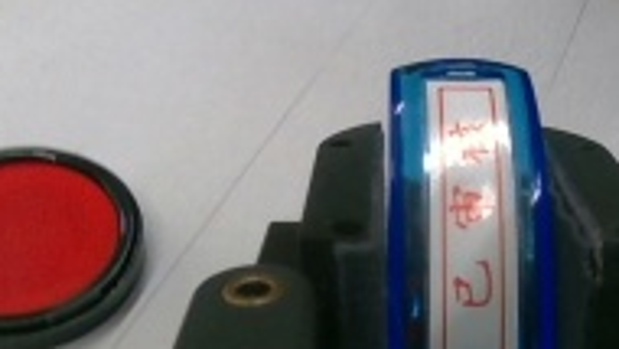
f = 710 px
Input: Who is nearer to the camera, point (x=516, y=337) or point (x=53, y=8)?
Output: point (x=516, y=337)
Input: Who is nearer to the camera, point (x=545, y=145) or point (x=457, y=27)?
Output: point (x=545, y=145)
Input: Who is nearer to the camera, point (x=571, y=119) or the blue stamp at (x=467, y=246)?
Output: blue stamp at (x=467, y=246)
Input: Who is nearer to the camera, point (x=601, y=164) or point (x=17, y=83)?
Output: point (x=601, y=164)
